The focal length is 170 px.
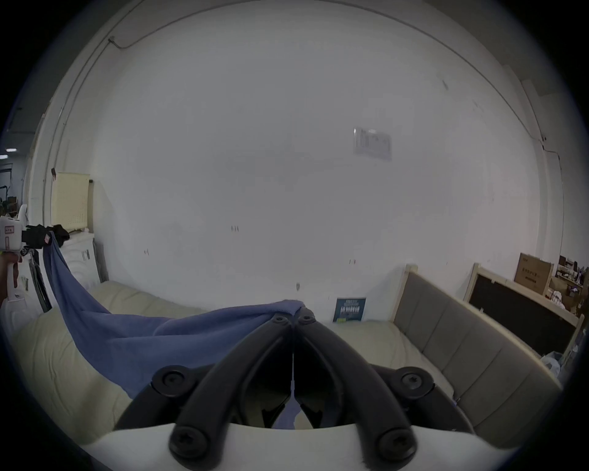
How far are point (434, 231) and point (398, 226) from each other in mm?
281

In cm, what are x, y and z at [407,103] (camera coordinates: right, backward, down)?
(68.6, -70.6, -80.8)

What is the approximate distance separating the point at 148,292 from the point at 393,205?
5.371 feet

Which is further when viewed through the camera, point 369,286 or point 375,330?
point 369,286

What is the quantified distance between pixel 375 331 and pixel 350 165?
850 mm

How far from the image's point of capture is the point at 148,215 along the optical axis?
81.9 cm

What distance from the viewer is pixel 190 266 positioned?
0.862m

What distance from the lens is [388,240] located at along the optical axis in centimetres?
84.1

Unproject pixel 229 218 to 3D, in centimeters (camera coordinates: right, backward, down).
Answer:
(-32.4, -82.4, -8.6)

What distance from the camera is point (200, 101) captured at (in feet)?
2.347

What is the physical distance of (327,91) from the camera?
71.8cm

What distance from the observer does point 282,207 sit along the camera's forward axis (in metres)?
0.817

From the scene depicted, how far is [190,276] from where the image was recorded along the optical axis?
87.1 cm

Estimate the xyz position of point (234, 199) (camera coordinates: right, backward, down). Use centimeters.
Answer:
(-29.2, -80.9, -17.6)

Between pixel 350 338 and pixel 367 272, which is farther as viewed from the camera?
pixel 367 272

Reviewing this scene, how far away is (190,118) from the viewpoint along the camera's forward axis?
733 millimetres

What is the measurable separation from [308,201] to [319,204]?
52 mm

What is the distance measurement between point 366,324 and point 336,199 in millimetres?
698

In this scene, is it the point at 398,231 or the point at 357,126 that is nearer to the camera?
the point at 357,126

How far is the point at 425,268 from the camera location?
85.8cm

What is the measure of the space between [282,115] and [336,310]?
1.082 meters
